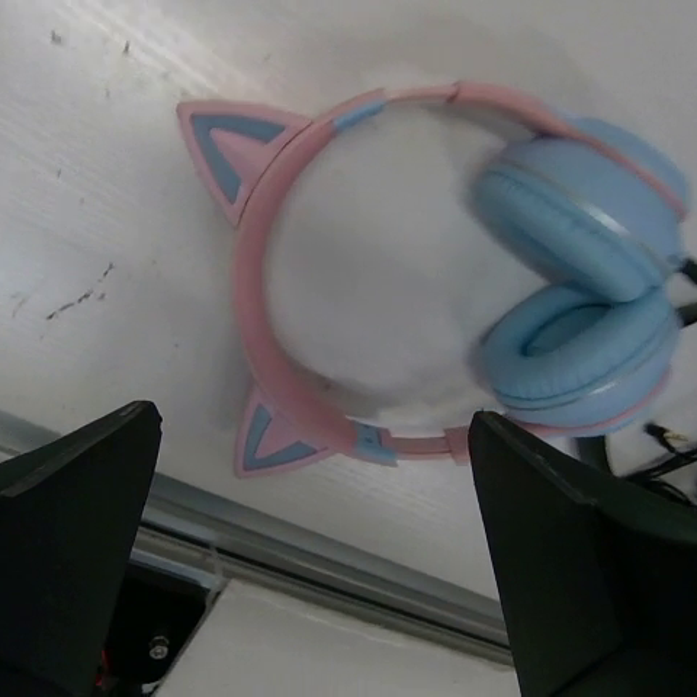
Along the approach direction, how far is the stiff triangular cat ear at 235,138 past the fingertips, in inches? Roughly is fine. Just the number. 5
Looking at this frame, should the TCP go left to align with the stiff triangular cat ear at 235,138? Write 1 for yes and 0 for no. 1
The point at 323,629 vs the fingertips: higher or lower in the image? lower
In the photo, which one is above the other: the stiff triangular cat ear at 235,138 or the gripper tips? the stiff triangular cat ear at 235,138
